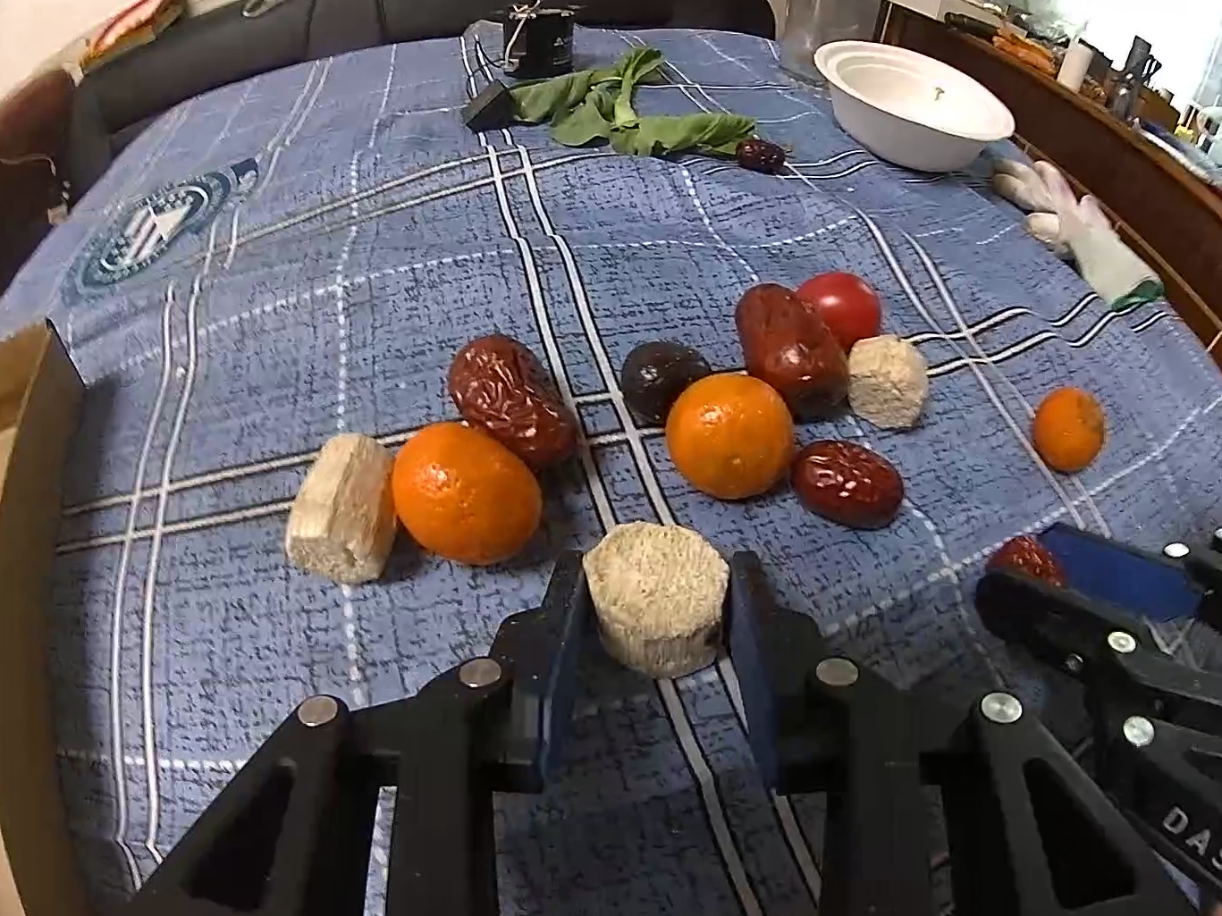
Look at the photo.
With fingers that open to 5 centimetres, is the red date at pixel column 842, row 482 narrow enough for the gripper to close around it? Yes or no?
Yes
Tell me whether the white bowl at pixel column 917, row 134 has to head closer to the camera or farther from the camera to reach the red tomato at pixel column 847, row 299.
Closer
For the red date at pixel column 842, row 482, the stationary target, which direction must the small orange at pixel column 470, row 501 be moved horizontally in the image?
Right
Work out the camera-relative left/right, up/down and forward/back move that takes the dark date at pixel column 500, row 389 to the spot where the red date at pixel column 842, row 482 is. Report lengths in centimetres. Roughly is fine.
9 centimetres to the right, then 2 centimetres down, then 0 centimetres back
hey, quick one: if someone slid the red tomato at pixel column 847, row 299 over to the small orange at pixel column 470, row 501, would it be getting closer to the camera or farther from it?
Closer
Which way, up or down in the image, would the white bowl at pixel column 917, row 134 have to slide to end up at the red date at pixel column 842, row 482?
Down
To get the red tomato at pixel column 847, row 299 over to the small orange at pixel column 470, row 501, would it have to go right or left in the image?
Left
